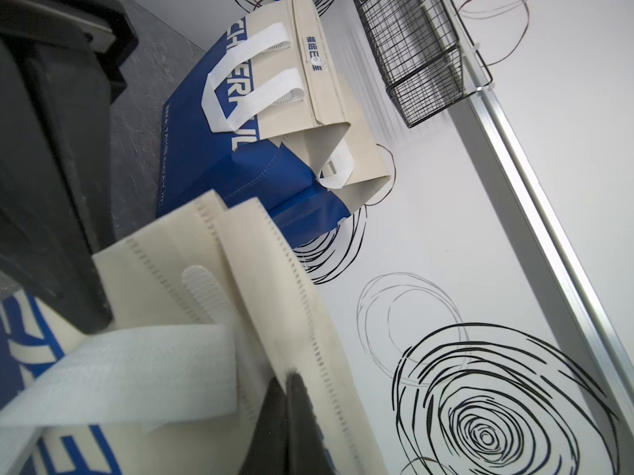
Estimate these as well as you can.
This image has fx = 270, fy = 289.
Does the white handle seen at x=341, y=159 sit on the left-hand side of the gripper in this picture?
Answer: no
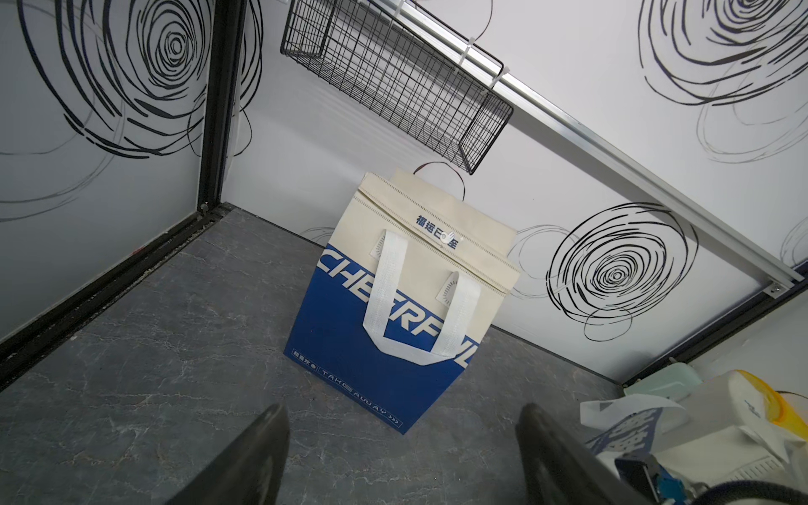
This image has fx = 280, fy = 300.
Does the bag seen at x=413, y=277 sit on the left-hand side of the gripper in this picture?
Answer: no
